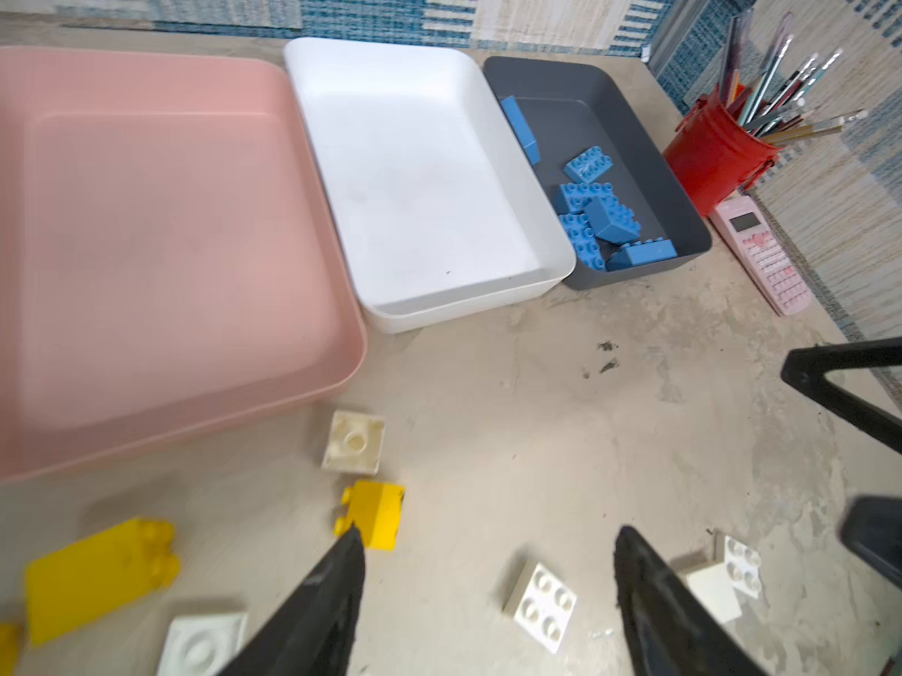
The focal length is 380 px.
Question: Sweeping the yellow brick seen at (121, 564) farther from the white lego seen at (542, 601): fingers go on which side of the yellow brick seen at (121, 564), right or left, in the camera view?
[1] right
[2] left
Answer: [1] right

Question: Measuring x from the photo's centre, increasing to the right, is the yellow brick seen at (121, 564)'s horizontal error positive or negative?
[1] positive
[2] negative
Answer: [2] negative

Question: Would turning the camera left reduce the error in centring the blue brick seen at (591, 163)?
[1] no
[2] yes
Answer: [1] no

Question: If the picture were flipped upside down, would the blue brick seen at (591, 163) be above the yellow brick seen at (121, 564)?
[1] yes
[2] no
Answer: [2] no

